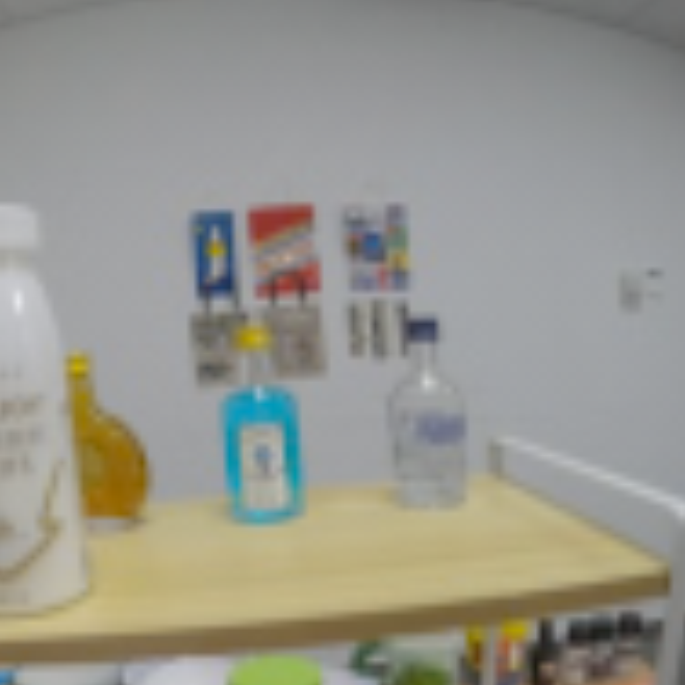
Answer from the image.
Question: what depth is the point at (353, 287) at
Answer: 2.08 meters

Question: what depth is the point at (171, 83) at
Answer: 2.01 meters

Question: what depth is the point at (163, 316) at
Answer: 1.98 meters

Question: what depth is the point at (564, 542) at
Answer: 0.25 meters

Question: what depth is the point at (280, 324) at
Answer: 2.03 meters

Question: what depth is the point at (557, 368) at
Answer: 2.19 meters

